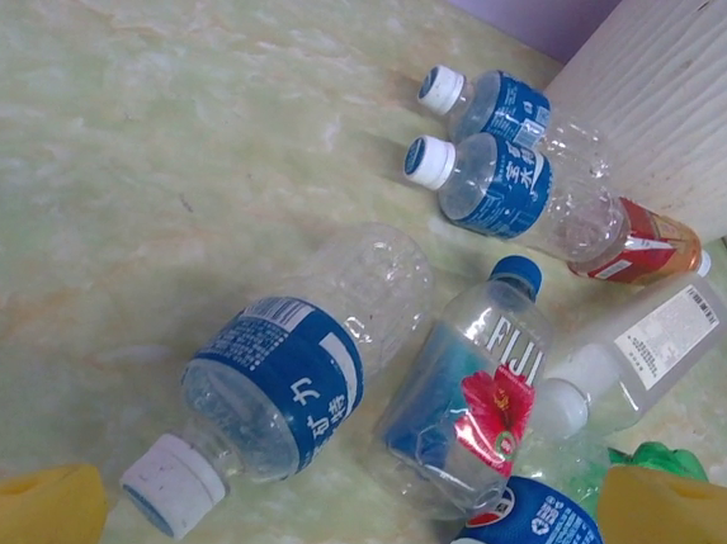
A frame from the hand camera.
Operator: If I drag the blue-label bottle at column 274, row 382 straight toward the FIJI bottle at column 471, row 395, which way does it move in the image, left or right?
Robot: Right.
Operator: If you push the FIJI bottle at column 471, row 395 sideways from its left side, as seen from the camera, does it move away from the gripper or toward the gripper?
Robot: Away from the gripper.
